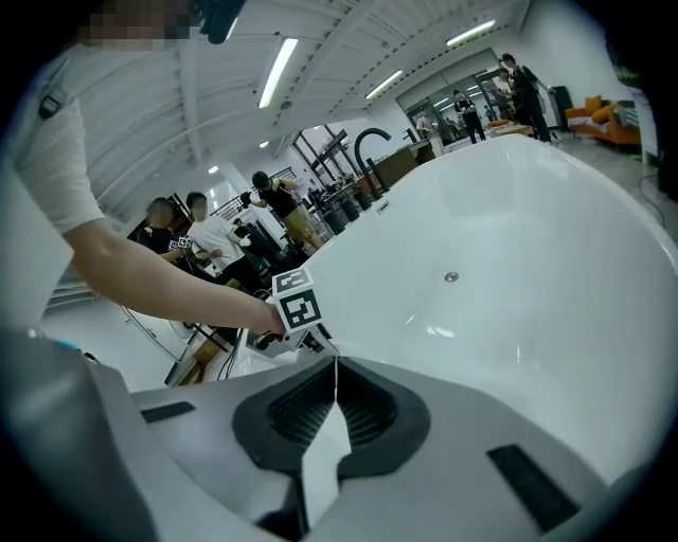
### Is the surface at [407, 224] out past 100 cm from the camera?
Nope

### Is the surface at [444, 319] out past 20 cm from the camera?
Yep

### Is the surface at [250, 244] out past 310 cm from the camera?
Nope

